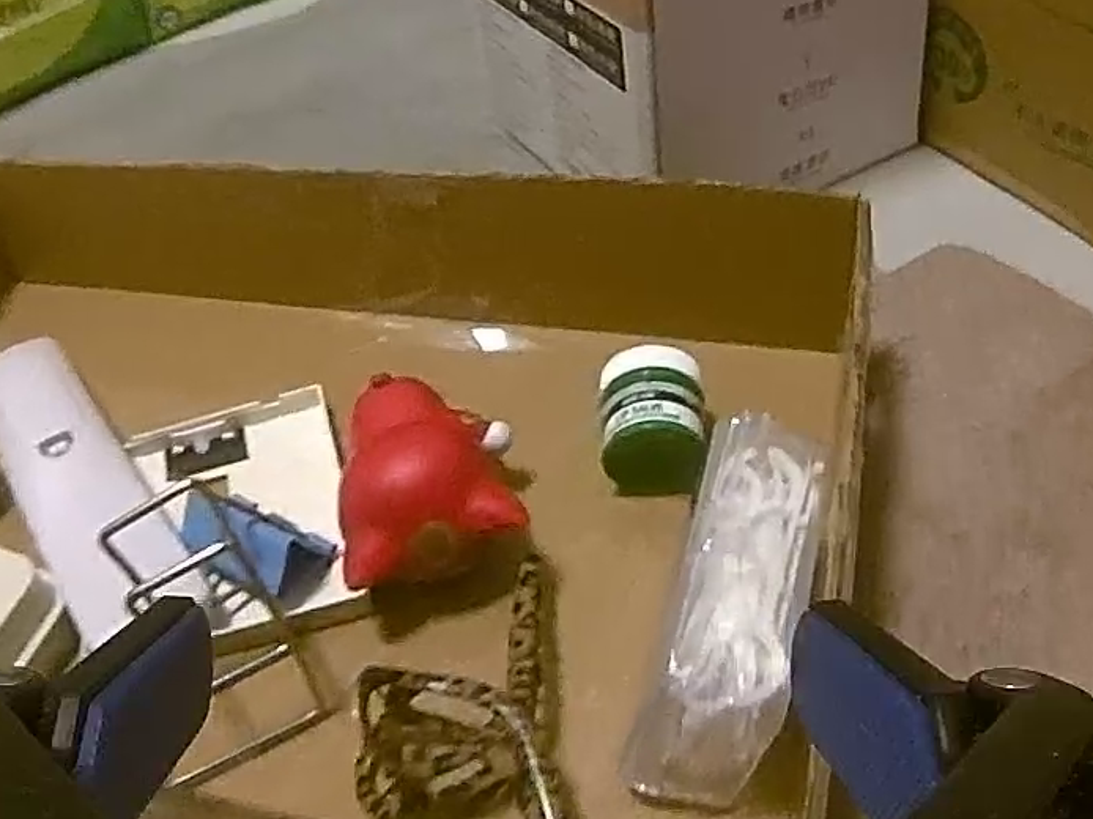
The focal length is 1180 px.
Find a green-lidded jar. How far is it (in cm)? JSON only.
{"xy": [654, 418], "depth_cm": 32.9}
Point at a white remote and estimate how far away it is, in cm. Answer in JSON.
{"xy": [57, 485], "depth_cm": 34.1}
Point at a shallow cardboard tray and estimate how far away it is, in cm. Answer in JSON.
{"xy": [411, 218], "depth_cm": 38.4}
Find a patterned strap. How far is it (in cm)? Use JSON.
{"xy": [459, 742], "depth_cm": 27.9}
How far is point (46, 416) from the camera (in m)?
0.36
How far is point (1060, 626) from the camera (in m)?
0.29
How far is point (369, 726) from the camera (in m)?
0.28
